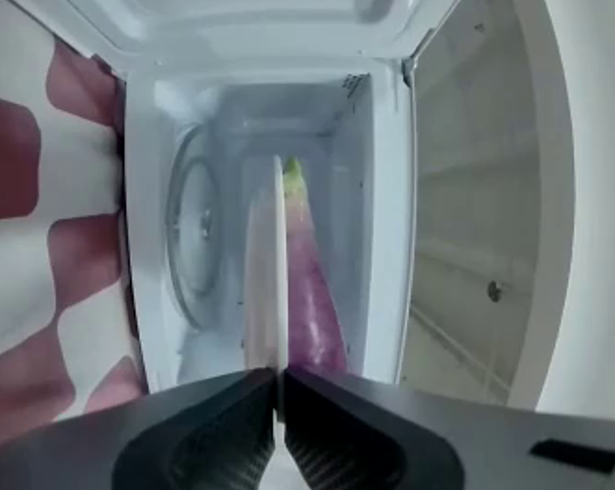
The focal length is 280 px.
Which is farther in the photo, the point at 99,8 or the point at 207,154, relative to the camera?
the point at 207,154

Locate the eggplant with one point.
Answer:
(316, 303)

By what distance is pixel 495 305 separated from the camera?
2835 millimetres

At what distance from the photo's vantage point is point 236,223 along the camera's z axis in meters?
0.449

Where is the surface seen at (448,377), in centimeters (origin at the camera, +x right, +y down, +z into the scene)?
(194.9, 181.2, 353.6)

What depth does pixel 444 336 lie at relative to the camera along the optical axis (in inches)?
146.73

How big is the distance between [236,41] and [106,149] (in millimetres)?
141

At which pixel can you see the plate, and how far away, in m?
[262, 284], 0.122 m

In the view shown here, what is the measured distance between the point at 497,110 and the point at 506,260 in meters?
1.611

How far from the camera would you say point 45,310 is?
133 mm

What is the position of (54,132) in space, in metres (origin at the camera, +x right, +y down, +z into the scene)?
(-0.166, -0.074, 0.133)

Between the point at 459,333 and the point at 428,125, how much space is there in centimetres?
299.4

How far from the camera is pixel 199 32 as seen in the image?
0.468ft

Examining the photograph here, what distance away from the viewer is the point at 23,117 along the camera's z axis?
0.343ft

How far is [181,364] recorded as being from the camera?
248 mm

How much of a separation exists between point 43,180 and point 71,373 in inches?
5.45

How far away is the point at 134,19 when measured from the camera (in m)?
0.118

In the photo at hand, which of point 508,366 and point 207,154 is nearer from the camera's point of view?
point 207,154
